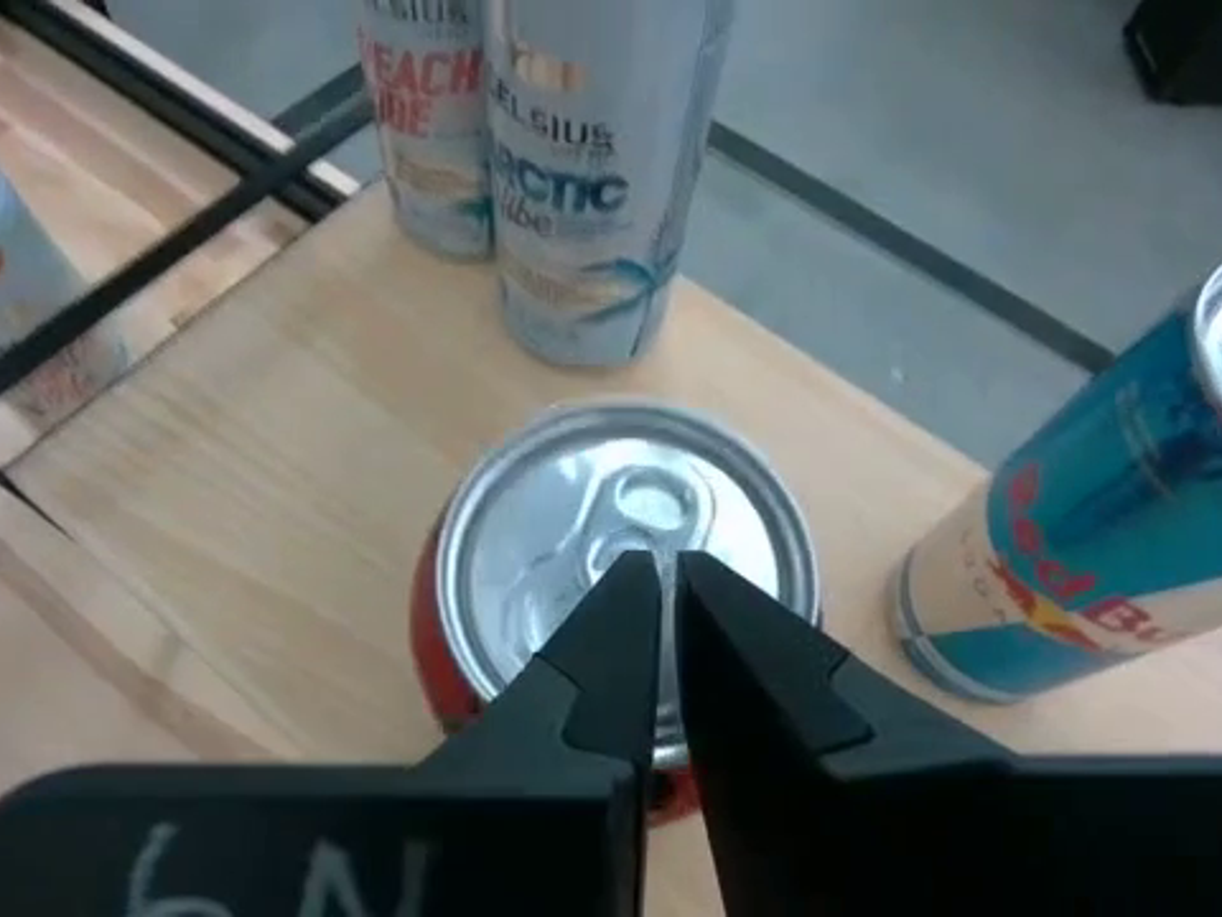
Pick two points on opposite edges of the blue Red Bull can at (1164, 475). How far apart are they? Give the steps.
Physical size ≈ 5.2 cm
Edge pixels: (1122, 356), (1218, 625)
Size in pixels = √((1218 − 1122)² + (625 − 356)²) = 286 px
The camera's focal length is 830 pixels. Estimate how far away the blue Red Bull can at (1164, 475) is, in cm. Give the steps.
Depth = focal length × physical size / size in pixels = 830 × 5.2 / 286 = 15.1 cm
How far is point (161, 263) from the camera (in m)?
0.244
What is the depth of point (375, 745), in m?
0.219
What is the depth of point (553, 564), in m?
0.122
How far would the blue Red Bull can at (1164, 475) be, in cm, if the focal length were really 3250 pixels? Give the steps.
Depth = focal length × physical size / size in pixels = 3250 × 5.2 / 286 = 59.1 cm
